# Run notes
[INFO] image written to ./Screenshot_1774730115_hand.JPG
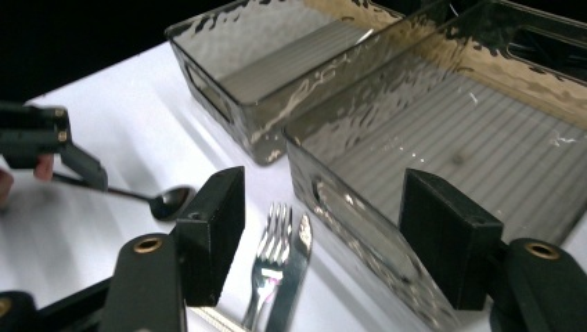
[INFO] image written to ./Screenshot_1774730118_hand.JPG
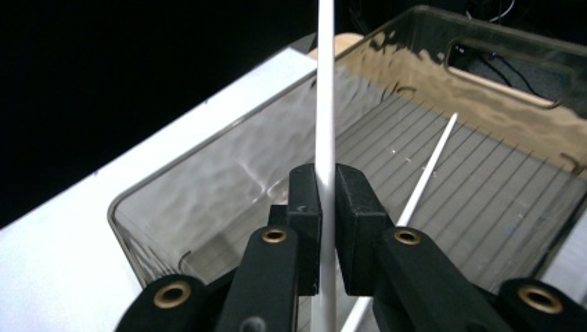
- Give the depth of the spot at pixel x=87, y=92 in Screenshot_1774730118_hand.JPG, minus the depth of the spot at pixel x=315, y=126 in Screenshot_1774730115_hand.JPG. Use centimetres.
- 8.5 centimetres
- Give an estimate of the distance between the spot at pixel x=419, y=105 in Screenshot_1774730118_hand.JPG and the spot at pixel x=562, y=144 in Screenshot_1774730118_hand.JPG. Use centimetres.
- about 10.5 centimetres
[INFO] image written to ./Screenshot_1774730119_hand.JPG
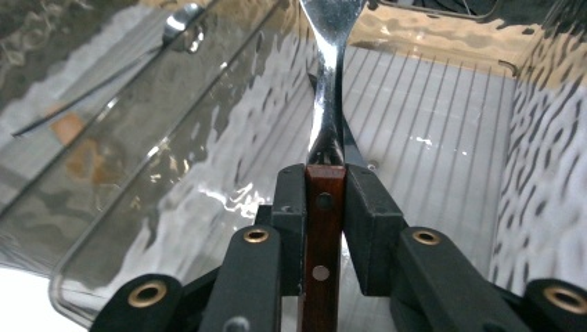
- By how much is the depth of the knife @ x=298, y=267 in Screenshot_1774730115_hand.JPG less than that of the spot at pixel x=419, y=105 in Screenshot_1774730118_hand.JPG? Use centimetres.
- 5.7 centimetres
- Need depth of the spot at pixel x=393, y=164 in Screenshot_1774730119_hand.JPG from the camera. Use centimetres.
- about 19.0 centimetres
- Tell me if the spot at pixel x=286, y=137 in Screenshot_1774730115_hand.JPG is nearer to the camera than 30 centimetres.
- yes
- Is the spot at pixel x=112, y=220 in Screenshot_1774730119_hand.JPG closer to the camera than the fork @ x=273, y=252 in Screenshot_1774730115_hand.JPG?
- yes
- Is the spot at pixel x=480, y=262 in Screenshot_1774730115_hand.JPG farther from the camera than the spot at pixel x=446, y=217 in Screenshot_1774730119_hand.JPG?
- no
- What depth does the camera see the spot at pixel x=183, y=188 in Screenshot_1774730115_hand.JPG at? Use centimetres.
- about 25.8 centimetres
